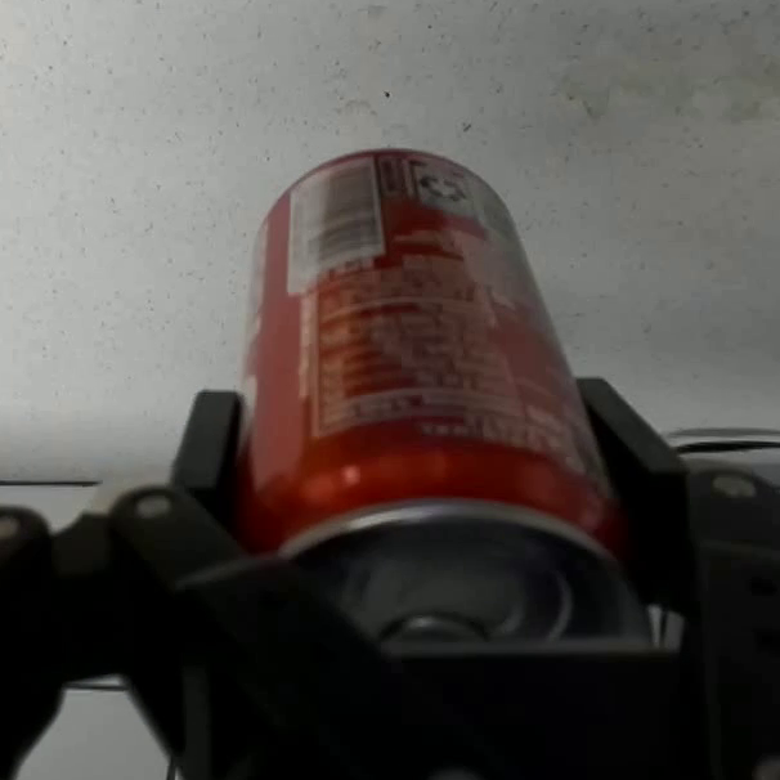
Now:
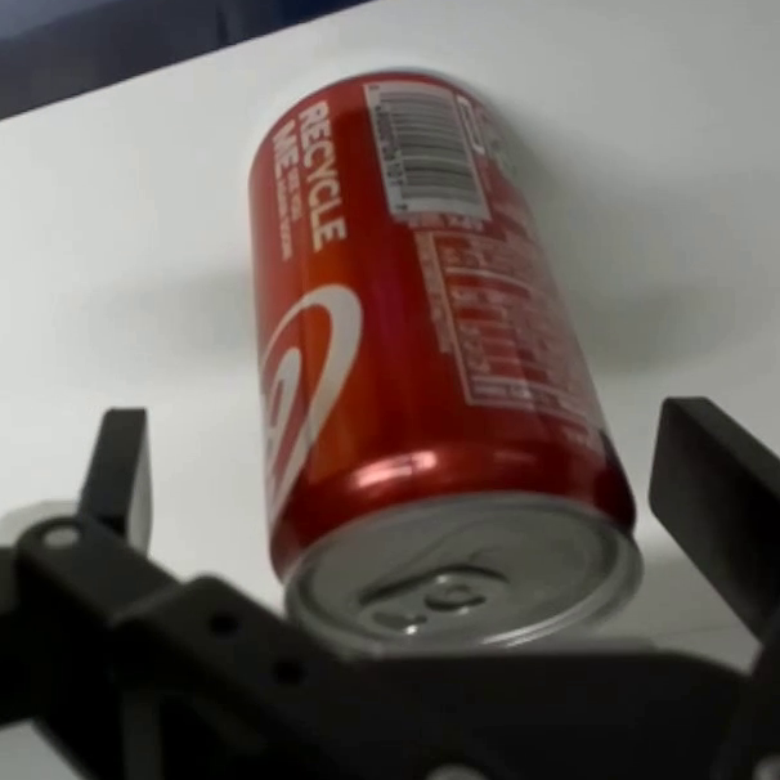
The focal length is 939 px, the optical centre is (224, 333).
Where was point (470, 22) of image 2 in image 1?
out of view
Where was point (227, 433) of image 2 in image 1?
out of view
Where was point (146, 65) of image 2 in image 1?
out of view
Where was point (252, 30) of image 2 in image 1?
out of view
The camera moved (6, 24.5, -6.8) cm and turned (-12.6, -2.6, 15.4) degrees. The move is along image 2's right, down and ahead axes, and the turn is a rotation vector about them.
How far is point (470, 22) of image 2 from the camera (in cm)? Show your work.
Match in image 1: out of view, so can't triangulate
Depth by eye ≈ 18.4 cm
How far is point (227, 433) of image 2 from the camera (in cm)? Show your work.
Match in image 1: out of view, so can't triangulate
Depth by eye ≈ 27.7 cm
